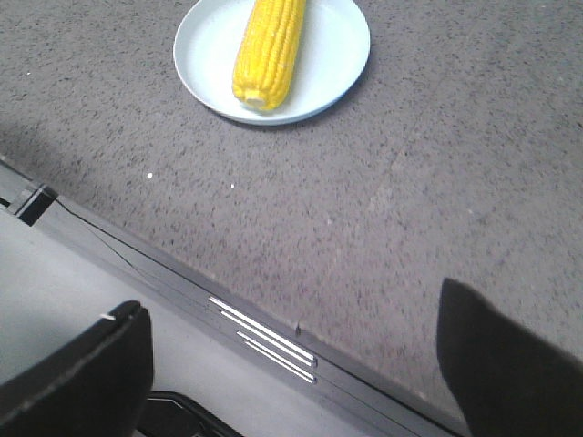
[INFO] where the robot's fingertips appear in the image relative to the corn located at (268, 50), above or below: below
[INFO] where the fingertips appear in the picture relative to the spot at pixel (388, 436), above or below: above
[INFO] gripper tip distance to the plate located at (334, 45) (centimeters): 38
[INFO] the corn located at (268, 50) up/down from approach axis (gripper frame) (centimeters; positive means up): 6
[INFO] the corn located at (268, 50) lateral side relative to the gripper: left
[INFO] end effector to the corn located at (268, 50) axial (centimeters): 31
